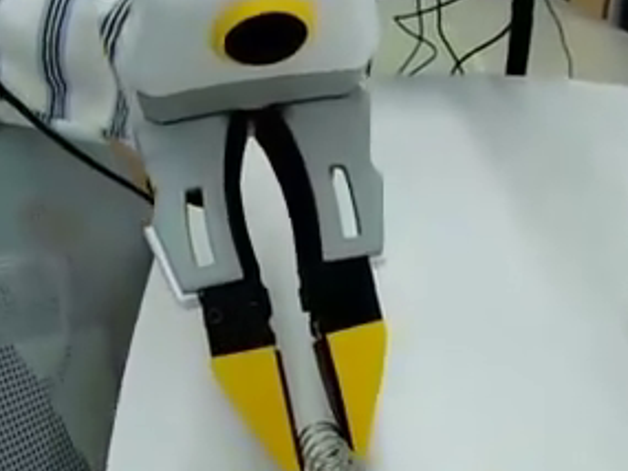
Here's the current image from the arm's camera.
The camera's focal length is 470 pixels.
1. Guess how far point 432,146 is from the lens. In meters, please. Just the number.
0.414
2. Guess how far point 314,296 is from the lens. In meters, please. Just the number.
0.156
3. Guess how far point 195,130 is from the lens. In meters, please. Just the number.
0.154
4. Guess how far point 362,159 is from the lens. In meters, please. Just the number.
0.163
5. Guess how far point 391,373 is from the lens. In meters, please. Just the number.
0.236
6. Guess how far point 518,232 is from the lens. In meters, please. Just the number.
0.313
